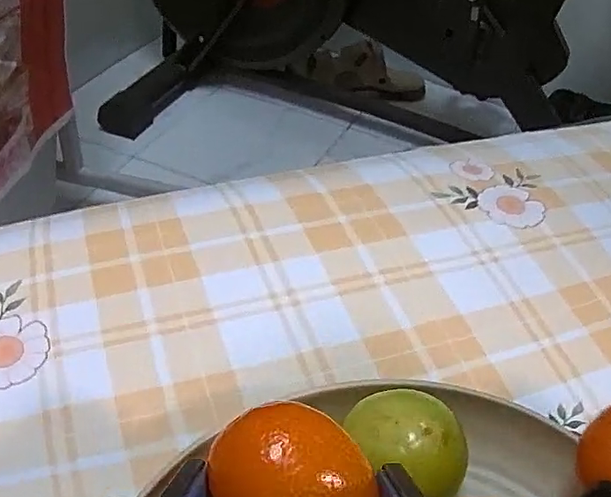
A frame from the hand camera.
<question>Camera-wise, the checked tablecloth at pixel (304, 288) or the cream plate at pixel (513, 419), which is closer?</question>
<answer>cream plate</answer>
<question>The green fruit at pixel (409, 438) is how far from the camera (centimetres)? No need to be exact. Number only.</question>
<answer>19</answer>
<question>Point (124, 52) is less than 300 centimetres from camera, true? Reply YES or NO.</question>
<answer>YES</answer>
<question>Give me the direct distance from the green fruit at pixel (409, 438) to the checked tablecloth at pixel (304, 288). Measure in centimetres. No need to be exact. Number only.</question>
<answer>12</answer>
